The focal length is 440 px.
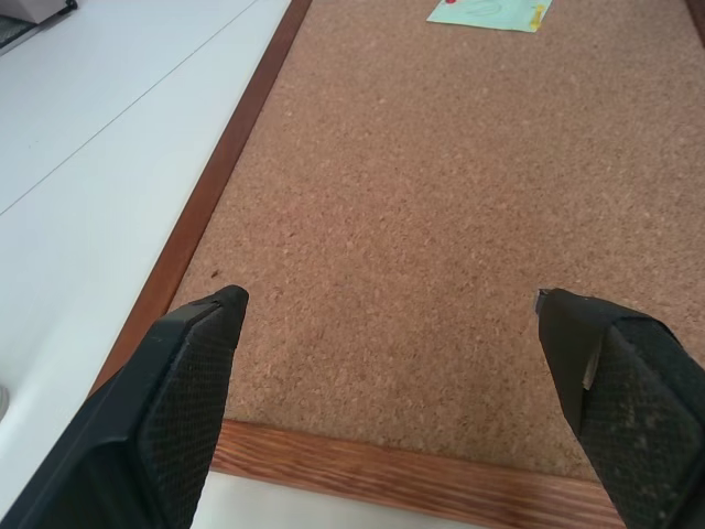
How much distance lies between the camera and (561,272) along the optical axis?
17.7 cm

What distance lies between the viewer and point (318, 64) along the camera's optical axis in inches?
11.66

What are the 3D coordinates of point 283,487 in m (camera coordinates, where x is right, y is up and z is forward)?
(-0.025, -0.078, 0.153)

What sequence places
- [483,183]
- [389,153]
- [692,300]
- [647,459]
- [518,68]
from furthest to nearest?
[518,68], [389,153], [483,183], [692,300], [647,459]

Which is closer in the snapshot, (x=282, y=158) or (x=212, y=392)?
(x=212, y=392)

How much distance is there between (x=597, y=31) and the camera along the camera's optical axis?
265 millimetres

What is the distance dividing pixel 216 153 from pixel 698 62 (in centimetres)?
27.7

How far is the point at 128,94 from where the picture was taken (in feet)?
1.13

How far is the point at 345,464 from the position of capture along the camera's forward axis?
0.15 metres

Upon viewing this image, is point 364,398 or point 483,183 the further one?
point 483,183

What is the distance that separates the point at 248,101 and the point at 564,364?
260 millimetres

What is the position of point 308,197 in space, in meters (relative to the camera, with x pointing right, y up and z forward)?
(-0.023, 0.036, 0.227)

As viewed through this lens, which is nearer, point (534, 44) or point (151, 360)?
point (151, 360)

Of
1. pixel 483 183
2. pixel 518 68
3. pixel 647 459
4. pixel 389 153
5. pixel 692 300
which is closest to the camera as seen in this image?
pixel 647 459

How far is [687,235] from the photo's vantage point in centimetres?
17.7

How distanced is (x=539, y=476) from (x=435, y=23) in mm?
288

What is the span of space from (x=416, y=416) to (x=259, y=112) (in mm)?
211

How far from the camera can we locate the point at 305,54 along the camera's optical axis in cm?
30.6

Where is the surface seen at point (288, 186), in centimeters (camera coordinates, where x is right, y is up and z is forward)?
(-3.5, 4.4, 23.4)

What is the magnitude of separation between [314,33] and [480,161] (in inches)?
7.24

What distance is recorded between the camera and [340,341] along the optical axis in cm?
17.8

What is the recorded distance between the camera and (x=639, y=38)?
0.835 feet

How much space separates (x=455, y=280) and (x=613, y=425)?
0.11 metres
